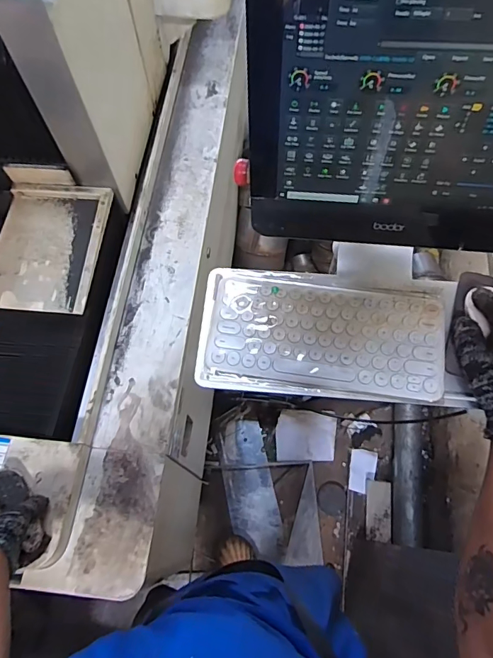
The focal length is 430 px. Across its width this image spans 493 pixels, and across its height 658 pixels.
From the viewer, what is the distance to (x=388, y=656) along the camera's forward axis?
3.681 ft

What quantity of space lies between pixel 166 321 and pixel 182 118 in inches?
25.14

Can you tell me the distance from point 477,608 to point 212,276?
18.37 inches

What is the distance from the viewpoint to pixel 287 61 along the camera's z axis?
370mm

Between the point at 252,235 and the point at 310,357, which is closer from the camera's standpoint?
the point at 310,357

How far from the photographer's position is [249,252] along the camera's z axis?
1664 millimetres

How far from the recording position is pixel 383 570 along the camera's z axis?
1236 mm

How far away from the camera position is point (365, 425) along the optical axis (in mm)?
1628

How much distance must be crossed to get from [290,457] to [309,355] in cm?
110.8

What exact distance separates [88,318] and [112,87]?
487mm

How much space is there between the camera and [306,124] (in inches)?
16.37

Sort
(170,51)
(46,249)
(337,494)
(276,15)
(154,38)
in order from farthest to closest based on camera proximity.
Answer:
(337,494)
(170,51)
(154,38)
(46,249)
(276,15)

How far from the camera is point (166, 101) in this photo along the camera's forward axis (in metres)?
1.216

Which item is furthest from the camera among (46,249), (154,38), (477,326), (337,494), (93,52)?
(337,494)

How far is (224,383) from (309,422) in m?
1.117

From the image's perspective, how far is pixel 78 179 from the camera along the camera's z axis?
3.131 ft

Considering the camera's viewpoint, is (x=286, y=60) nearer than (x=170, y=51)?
Yes

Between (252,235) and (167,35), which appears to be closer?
(167,35)

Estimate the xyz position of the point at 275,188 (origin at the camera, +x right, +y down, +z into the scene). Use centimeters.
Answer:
(3.2, -15.9, 48.6)

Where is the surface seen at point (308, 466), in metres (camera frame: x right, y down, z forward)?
(0.223, 0.495, 1.543)

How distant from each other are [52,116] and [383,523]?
1.471 m

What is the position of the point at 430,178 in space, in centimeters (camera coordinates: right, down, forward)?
(19.2, -15.7, 44.8)

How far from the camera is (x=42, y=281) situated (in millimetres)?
905
